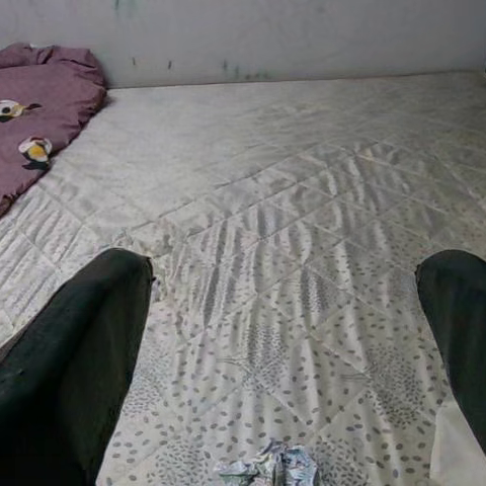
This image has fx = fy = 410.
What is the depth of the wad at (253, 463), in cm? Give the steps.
Real span ≈ 9.8 cm
Endpoints: (218, 463), (316, 463)
Span in the image = 316 - 218 = 98 px
Distance = focal length * real span / span in the image = 410 * 9.8 / 98 = 41.0 cm
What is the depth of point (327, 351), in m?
0.525
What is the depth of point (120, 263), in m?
0.086
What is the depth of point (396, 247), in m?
0.677
